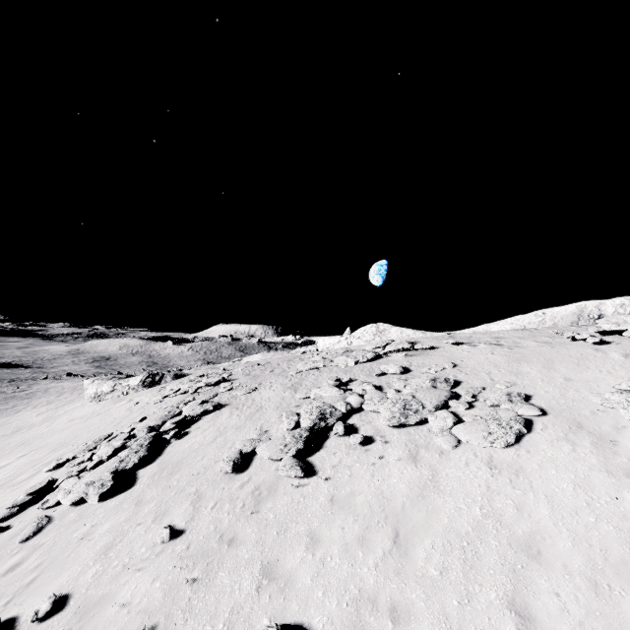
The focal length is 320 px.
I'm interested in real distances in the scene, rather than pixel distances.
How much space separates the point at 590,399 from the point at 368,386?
7.46 metres

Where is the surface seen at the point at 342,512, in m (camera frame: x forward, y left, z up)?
(8.07, -0.69, -5.06)

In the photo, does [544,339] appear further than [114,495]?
Yes

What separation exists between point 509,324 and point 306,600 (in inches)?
878

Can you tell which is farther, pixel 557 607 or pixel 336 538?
pixel 336 538

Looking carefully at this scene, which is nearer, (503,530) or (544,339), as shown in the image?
(503,530)

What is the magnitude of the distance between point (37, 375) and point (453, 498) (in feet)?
327

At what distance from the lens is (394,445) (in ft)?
33.0

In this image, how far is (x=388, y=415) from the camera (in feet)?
35.6

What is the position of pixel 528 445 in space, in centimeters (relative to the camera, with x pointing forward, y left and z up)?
(874, -591, -362)

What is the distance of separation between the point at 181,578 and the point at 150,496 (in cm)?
374

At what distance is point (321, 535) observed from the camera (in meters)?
7.50

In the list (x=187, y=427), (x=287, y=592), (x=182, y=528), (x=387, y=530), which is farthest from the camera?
(x=187, y=427)

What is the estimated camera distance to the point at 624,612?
5.02 metres

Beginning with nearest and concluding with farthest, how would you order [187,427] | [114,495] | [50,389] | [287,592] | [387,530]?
[287,592], [387,530], [114,495], [187,427], [50,389]

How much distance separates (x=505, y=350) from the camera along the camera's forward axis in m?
14.9

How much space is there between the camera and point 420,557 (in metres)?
6.53

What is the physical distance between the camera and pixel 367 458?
980 cm

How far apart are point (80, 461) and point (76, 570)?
774cm

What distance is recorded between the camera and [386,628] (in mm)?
5527

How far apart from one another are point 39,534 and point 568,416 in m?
16.5

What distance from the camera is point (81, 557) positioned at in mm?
8422

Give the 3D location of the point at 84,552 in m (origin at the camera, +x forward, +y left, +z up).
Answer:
(8.56, 6.27, -6.46)
